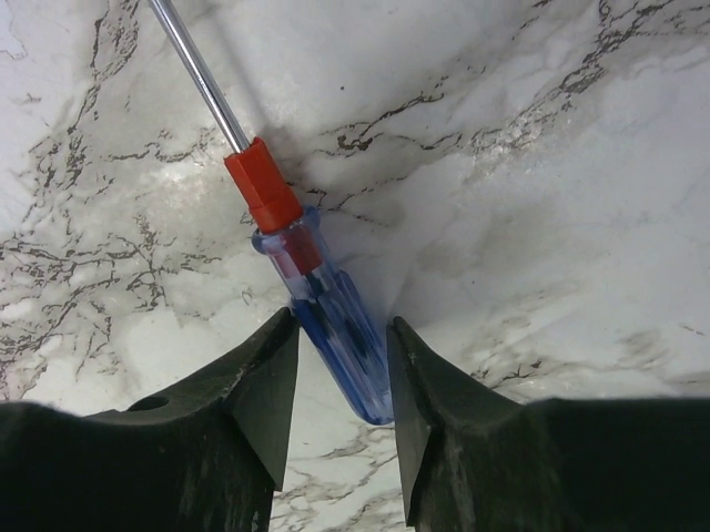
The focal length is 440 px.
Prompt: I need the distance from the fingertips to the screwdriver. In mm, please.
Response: 22 mm

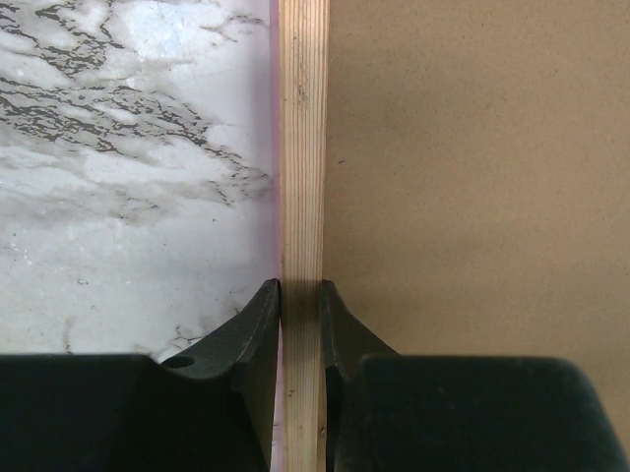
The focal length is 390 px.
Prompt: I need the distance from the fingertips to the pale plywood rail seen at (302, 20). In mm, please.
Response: 93 mm

